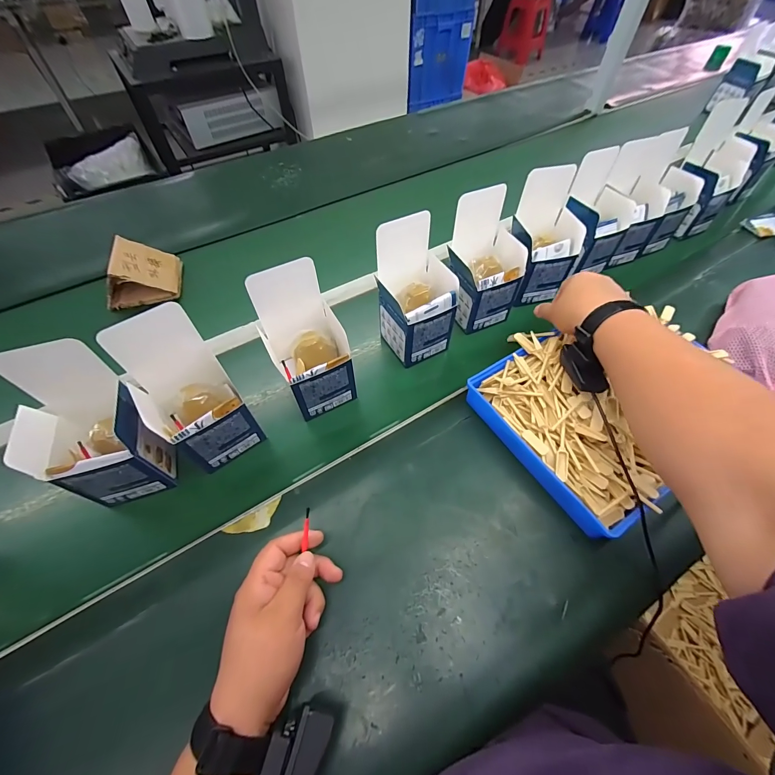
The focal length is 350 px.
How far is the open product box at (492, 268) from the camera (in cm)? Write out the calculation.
Edges: (481, 189), (494, 325)
Physical span ≈ 20.4 cm
Span in pixels = √((494 − 481)² + (325 − 189)²) = 137 px
Distance from the camera = focal length × physical span / span in pixels = 350 × 20.4 / 137 = 52.1 cm
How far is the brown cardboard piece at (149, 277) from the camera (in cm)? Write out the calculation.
Edges: (106, 273), (182, 273)
Physical span ≈ 13.2 cm
Span in pixels = 182 − 106 = 76 px
Distance from the camera = focal length × physical span / span in pixels = 350 × 13.2 / 76 = 60.8 cm
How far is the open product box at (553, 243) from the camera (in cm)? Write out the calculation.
Edges: (546, 167), (551, 299)
Physical span ≈ 21.2 cm
Span in pixels = √((551 − 546)² + (299 − 167)²) = 132 px
Distance from the camera = focal length × physical span / span in pixels = 350 × 21.2 / 132 = 56.2 cm
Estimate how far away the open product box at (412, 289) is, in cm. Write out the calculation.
Edges: (411, 214), (421, 361)
Physical span ≈ 20.6 cm
Span in pixels = √((421 − 411)² + (361 − 214)²) = 147 px
Distance from the camera = focal length × physical span / span in pixels = 350 × 20.6 / 147 = 49.0 cm
